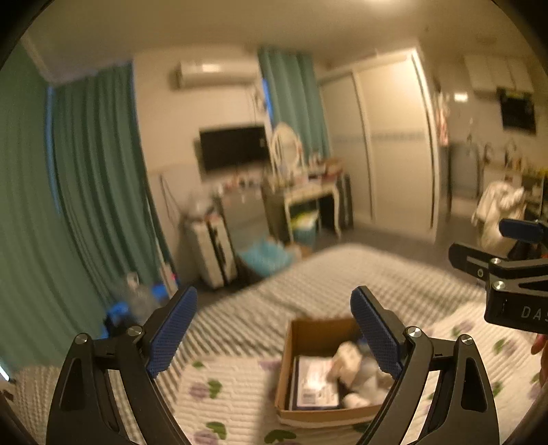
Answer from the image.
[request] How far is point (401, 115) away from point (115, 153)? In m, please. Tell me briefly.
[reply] The distance is about 2.84 metres.
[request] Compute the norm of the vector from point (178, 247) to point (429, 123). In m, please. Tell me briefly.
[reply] Looks like 2.80 metres.
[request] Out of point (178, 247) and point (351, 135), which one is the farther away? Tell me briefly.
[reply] Point (351, 135) is further.
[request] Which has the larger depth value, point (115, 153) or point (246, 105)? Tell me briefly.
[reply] Point (246, 105) is further.
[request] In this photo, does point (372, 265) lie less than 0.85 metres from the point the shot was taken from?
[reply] yep
